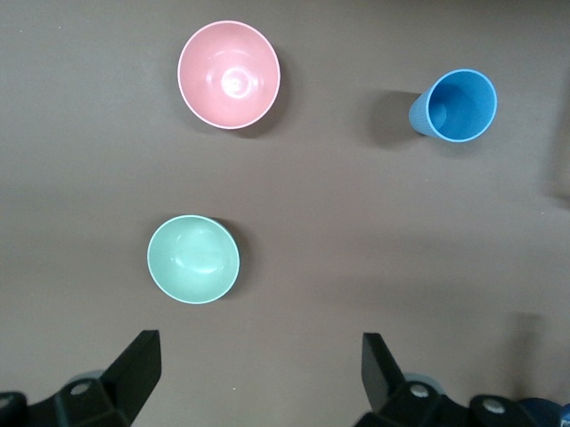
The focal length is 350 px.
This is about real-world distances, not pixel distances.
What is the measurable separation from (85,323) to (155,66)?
436 mm

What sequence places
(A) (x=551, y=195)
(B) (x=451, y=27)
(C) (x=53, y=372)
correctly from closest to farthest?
(B) (x=451, y=27) < (A) (x=551, y=195) < (C) (x=53, y=372)

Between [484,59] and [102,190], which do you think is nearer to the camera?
[484,59]

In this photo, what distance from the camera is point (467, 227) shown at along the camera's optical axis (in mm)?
532

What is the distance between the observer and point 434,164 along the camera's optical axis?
516 millimetres

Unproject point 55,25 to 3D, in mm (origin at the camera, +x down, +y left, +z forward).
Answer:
(-274, 334, 493)

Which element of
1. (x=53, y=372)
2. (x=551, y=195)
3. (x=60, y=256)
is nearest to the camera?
(x=551, y=195)

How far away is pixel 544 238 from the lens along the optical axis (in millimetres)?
532

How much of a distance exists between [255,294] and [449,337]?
1.078 ft

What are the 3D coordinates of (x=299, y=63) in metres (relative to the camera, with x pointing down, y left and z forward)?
(-0.218, -0.018, 0.494)

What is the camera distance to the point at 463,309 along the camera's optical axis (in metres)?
0.556

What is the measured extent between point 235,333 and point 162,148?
322mm

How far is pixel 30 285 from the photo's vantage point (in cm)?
56.8

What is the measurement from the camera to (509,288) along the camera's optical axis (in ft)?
1.799

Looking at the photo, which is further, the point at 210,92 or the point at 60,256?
the point at 60,256

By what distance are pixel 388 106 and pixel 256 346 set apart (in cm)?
43.7

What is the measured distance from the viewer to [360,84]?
497mm

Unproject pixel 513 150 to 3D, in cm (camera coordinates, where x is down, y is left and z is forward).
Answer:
(-9.6, -33.7, 50.9)

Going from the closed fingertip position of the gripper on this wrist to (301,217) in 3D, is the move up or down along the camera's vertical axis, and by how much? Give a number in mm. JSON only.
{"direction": "up", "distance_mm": 56}

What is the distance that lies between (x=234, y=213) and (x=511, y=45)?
18.40 inches

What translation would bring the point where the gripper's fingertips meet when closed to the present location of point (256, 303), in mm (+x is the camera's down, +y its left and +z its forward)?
(86, 39, 401)

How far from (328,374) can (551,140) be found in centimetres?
50.5

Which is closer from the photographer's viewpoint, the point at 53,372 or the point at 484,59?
the point at 484,59

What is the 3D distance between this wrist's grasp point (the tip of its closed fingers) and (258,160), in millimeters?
387

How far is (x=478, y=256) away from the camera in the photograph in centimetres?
54.0

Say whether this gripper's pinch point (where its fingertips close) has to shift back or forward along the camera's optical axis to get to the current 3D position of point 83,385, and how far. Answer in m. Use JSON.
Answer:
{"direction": "back", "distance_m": 0.057}

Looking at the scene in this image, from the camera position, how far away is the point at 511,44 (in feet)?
1.582
